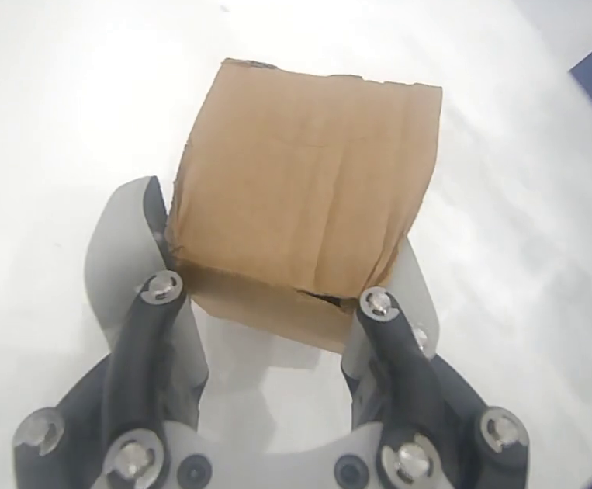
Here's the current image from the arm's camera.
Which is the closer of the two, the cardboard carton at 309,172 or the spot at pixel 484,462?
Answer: spot at pixel 484,462
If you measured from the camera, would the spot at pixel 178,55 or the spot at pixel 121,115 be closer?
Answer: spot at pixel 121,115
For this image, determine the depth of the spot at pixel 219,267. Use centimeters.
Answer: 10.5
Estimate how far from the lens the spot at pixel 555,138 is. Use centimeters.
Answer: 40.3
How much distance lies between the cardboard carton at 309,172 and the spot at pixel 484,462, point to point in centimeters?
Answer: 8.0
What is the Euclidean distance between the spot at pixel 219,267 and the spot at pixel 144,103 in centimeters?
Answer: 17.5
